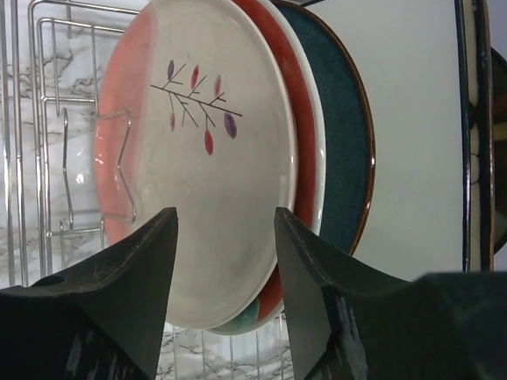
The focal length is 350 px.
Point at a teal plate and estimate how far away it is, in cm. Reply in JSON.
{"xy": [348, 125], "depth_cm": 17.3}
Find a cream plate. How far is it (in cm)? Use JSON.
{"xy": [210, 152], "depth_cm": 19.3}
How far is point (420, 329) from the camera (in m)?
0.037
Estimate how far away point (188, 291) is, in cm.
20.8
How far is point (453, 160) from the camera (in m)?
0.200
